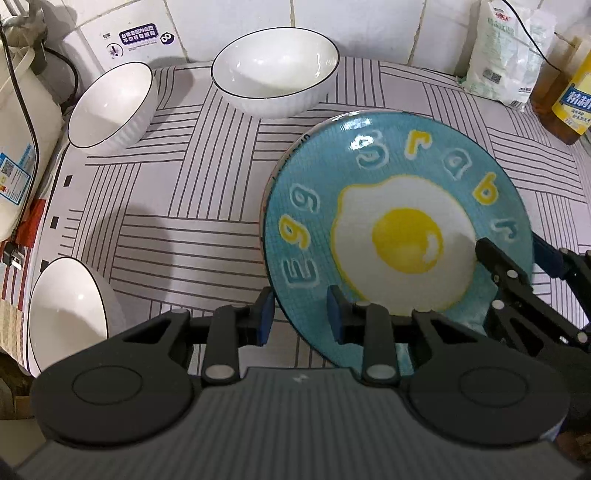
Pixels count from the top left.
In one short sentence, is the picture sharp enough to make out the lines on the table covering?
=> Yes, the lines on the table covering are clear to see.
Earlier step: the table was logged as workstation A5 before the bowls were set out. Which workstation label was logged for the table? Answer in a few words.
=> Workstation A5
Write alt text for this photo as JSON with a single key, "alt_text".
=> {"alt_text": "Black gripper jaws over a table with a round blue plate showing a fried egg design and three white bowls."}
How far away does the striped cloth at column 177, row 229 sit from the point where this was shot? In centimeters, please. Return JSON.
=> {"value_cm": 23.0}
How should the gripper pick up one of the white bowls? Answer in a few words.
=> Gently, by the rim
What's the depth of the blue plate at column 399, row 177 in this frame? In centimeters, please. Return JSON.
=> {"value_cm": 20.2}
